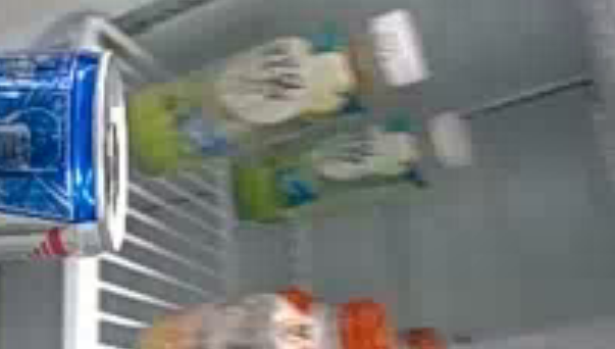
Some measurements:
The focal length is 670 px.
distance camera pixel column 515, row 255 60.4 cm
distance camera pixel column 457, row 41 51.5 cm
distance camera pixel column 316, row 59 35.9 cm
